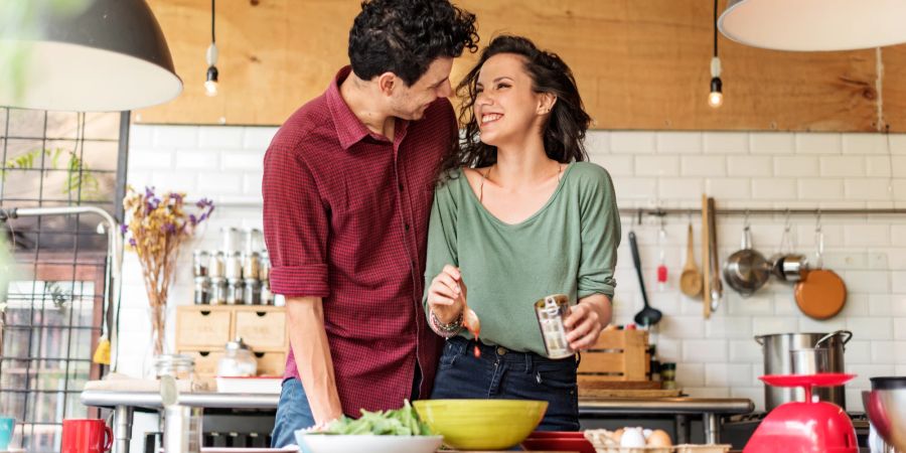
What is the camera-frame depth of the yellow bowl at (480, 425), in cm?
171.5
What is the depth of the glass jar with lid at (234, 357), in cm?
468.4
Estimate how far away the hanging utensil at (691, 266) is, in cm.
537.5
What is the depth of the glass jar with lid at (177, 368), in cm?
458.6
